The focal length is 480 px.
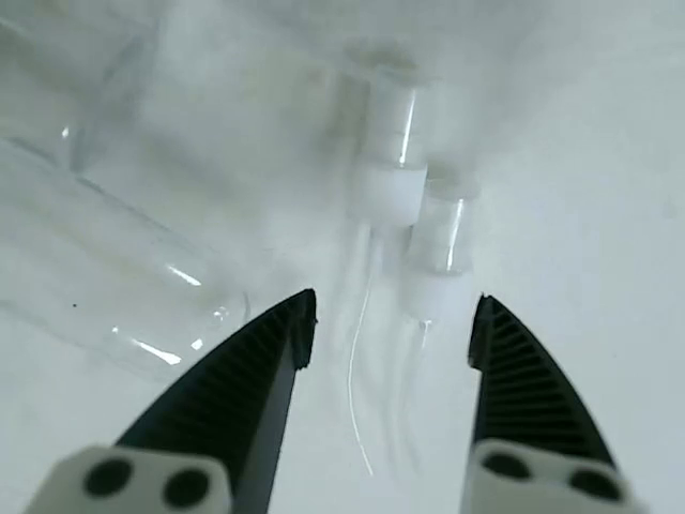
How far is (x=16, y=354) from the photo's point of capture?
0.588 ft

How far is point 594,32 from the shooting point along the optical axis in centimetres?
13.9

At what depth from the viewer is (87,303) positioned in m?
0.172

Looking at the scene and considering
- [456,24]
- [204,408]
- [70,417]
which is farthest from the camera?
[70,417]

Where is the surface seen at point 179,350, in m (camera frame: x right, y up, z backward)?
(-0.065, -0.035, -0.184)

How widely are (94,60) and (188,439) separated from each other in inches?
4.54

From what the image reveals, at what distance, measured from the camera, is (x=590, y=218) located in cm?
16.3

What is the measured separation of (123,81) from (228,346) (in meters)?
0.088

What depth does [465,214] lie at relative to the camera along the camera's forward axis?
0.518 ft

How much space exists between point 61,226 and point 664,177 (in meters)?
0.199

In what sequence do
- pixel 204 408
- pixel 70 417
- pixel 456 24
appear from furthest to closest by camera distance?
1. pixel 70 417
2. pixel 456 24
3. pixel 204 408

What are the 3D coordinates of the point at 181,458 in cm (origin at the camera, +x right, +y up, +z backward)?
(-2.7, -3.2, -7.7)

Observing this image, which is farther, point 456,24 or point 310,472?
point 310,472

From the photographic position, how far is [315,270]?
0.170m

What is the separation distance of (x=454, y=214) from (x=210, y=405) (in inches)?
3.81

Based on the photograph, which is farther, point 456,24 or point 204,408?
point 456,24

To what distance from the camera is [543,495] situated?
0.072 metres

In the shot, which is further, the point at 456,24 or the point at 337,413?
the point at 337,413

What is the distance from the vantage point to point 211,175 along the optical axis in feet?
0.503

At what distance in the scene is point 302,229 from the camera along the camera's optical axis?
163mm

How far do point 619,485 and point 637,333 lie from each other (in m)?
0.128

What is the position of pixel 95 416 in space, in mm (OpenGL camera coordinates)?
(-102, -63, -193)

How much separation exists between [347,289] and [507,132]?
0.245 ft
